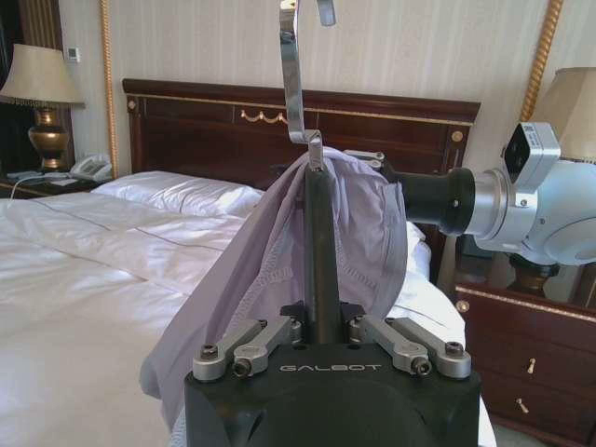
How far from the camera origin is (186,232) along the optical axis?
127.9cm

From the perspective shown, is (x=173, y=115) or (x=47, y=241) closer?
(x=47, y=241)

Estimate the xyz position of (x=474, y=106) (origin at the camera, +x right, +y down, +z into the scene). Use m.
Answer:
(0.737, -0.514, 1.539)

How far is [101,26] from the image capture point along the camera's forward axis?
7.308 ft

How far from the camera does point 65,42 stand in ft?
7.773

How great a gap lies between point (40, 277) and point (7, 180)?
1498 mm

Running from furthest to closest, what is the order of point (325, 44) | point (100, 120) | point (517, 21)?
point (100, 120)
point (325, 44)
point (517, 21)

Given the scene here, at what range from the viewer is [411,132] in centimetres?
168.6

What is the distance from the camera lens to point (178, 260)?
3.614 feet

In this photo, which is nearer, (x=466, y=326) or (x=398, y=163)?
(x=466, y=326)

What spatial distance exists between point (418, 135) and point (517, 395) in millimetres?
1116

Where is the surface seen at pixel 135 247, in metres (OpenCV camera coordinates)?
(-0.517, 0.059, 1.153)

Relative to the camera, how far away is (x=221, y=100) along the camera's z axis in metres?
1.995

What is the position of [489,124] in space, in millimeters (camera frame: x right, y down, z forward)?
(833, -458, 1603)

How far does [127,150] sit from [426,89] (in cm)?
187.6

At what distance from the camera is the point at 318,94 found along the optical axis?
5.894 ft

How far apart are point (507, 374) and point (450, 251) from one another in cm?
57.6

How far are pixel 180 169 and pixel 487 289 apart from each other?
178.6cm

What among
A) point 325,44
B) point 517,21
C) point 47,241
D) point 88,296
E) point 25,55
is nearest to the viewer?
point 88,296

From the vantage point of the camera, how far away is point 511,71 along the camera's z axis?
152.1cm

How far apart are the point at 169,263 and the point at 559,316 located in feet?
4.116

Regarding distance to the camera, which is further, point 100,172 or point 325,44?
point 100,172

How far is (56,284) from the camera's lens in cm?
97.5
